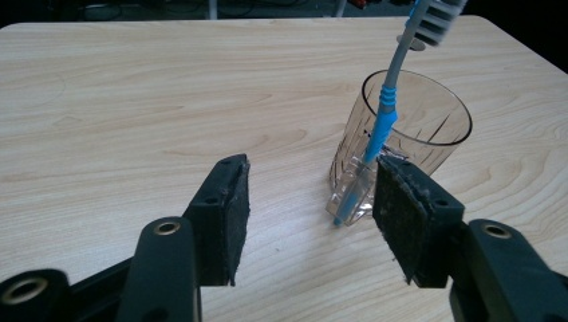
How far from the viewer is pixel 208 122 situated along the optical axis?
294 mm

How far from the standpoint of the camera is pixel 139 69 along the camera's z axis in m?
0.328

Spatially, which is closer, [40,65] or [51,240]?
[51,240]

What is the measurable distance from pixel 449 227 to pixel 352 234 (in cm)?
17.8

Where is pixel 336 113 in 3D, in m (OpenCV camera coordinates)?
(0.060, -0.055, 0.334)

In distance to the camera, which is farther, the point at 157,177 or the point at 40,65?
the point at 40,65

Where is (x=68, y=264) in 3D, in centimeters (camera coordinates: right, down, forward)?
(-14.5, 7.0, 19.4)

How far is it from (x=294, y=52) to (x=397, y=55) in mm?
276

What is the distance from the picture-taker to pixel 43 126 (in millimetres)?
260

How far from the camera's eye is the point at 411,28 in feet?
0.425

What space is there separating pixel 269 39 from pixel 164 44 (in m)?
0.141

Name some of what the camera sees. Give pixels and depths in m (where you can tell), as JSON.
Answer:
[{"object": "glass", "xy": [414, 134]}, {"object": "toothbrush", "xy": [385, 117], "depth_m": 0.161}]

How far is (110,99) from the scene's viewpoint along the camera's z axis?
292mm

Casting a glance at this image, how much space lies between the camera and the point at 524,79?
456 mm

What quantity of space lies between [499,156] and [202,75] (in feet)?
1.165

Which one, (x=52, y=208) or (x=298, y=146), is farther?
(x=298, y=146)

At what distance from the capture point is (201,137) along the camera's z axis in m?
0.281

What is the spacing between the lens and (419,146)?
0.574 ft
